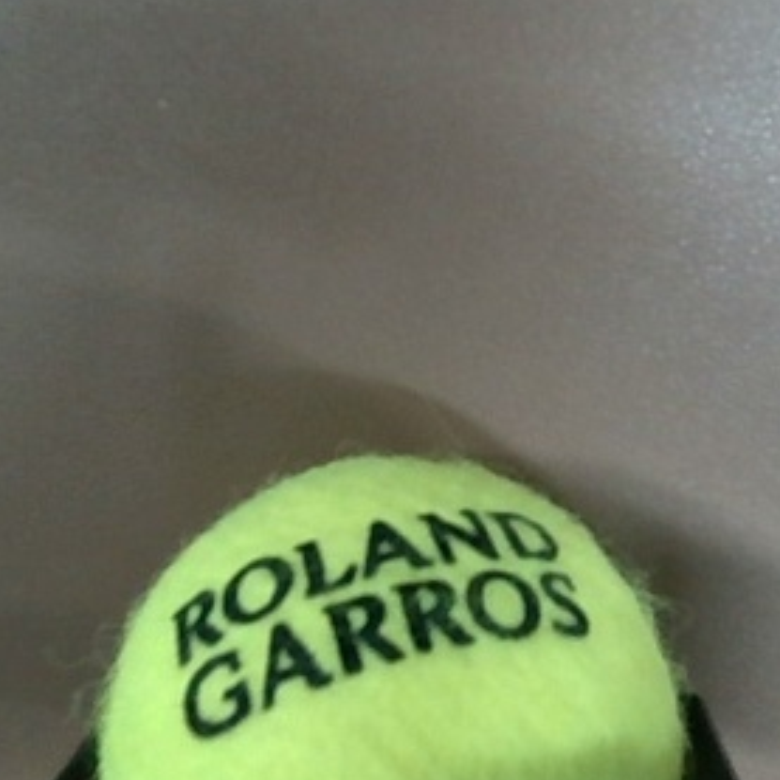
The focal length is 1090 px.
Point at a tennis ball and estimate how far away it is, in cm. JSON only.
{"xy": [395, 739], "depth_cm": 11.0}
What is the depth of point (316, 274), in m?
0.15
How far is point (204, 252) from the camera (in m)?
0.15
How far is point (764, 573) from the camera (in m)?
0.16
